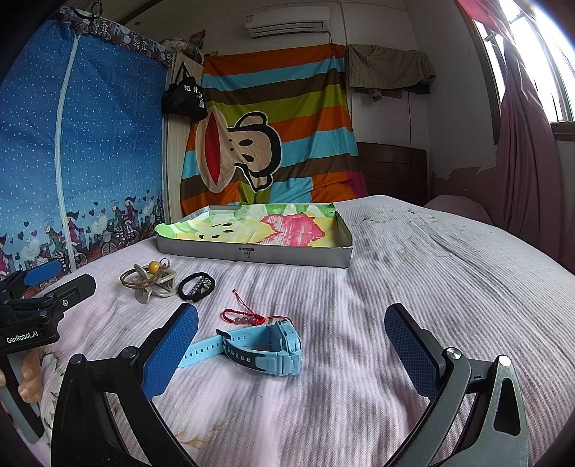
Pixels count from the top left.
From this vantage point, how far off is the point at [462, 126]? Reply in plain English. The range from the camera to the point at [462, 126] is 96.9 cm.
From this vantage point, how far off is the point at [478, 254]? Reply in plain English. The range from the camera to the point at [478, 254] is 24.5 cm.
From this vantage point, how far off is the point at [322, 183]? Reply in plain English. The range from the camera to the point at [322, 183] is 145.0 cm.
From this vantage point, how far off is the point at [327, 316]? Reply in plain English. The range from the camera to the point at [327, 316] is 21.8 cm.
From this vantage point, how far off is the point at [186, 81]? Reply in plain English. The range from the camera to the point at [186, 81] is 104.9 cm.
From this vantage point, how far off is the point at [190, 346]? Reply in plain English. The range from the camera to the point at [190, 346] is 15.7 cm.
